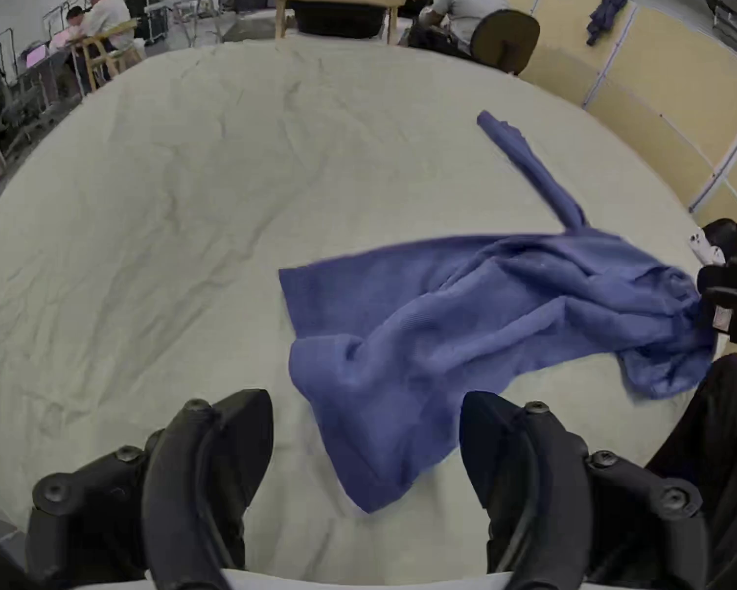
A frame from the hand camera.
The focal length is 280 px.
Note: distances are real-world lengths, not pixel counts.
The spot at (486, 177) and the spot at (362, 499) sit about 33.0 centimetres from each other.
The spot at (286, 196) and the spot at (428, 320) sit about 16.5 centimetres from each other.
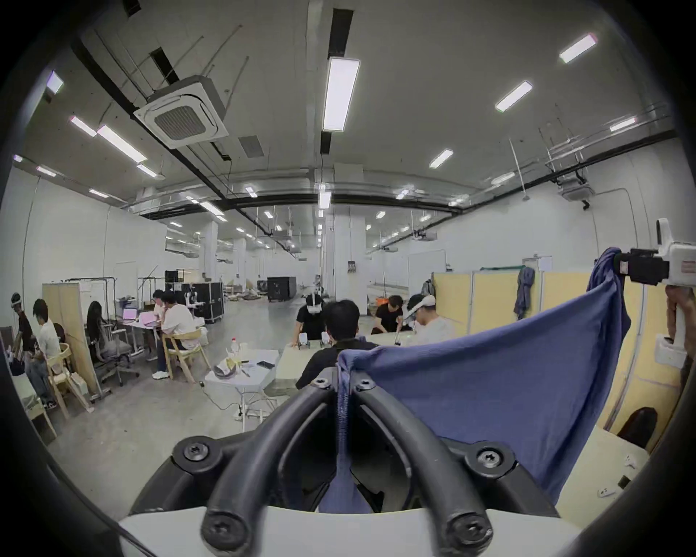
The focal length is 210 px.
The spot at (412, 246) and the spot at (391, 193) sit about 265.3 centimetres from each other.
The spot at (225, 243) and the spot at (438, 114) sit about 798.4 centimetres from each other.
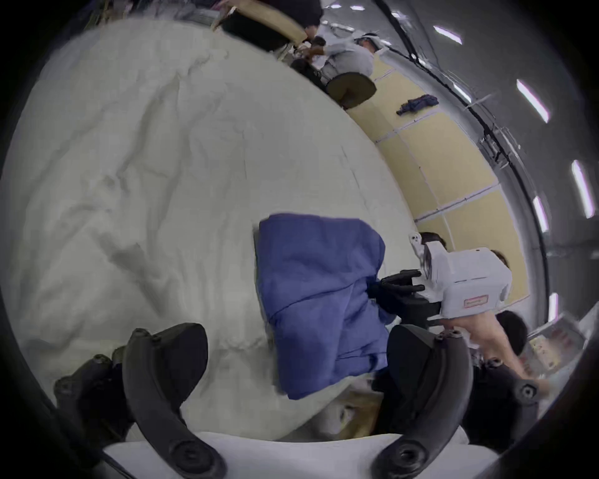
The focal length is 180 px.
The spot at (206, 316) and the spot at (216, 303) sit about 1.3 centimetres from each other.
The spot at (257, 278) and the spot at (330, 100) sit about 105.1 centimetres from each other.
